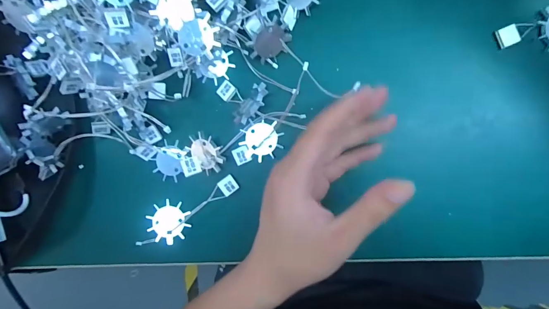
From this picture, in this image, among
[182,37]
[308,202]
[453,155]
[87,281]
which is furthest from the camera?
[87,281]

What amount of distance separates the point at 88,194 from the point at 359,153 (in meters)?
0.267

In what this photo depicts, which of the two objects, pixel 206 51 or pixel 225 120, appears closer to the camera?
pixel 206 51

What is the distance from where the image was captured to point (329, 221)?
22.9 centimetres

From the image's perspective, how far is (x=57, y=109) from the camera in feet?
0.993

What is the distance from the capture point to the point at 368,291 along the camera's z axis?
1.378 ft

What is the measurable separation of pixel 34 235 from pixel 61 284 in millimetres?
112

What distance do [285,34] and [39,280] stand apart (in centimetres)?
37.8

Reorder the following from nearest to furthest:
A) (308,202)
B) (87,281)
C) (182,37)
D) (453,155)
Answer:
1. (308,202)
2. (182,37)
3. (453,155)
4. (87,281)

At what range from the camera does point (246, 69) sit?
31.0 centimetres

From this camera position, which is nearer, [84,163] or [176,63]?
[176,63]

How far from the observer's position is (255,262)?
0.843 ft

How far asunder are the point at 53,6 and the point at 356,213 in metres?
0.272

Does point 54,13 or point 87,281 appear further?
point 87,281

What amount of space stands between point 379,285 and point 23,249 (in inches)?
15.80

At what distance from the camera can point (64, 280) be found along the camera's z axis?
403 mm

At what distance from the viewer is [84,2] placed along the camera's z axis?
0.826 feet

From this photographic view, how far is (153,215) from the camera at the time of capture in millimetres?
314

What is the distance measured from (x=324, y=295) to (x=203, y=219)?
196 mm

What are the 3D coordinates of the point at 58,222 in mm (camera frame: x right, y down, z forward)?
(-213, 67, 325)

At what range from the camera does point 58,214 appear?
1.053ft

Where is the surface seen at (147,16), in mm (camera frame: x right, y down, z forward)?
(-105, -115, 274)

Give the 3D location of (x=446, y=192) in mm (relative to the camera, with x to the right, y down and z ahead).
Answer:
(155, 34, 297)
